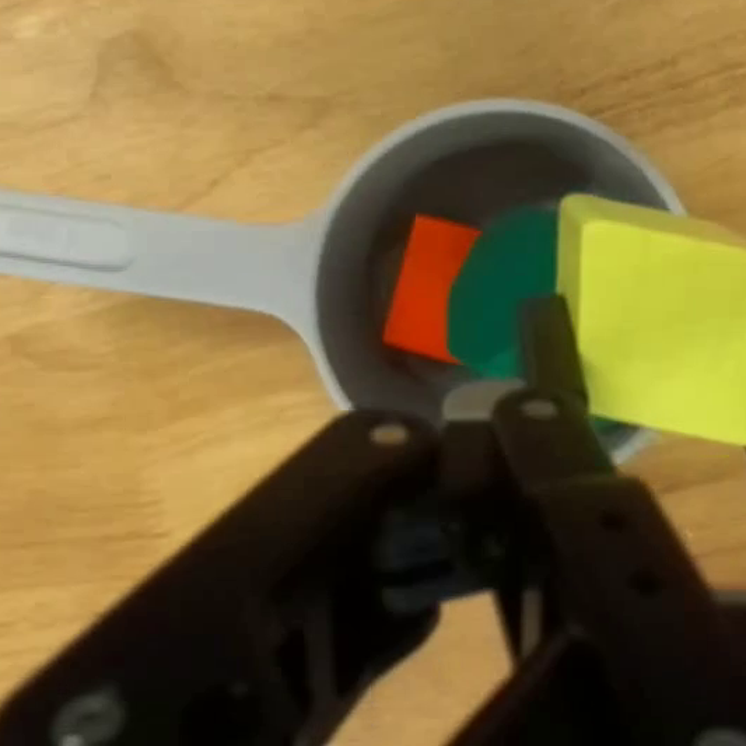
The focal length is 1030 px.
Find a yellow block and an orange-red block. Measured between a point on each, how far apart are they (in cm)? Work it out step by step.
Yellow block: pixel (679, 318), depth ≈ 14.6 cm
Orange-red block: pixel (430, 286), depth ≈ 24.3 cm
Offset in the image plane ≈ 3.9 cm
Depth offset = 24.3 − 14.6 = 9.7 cm
Total distance = √(offset in the image plane² + depth offset²) = √(3.9² + 9.7²) = 10.5 cm
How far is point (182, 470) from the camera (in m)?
0.288
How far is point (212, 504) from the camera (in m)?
0.287
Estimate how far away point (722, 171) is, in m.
0.276
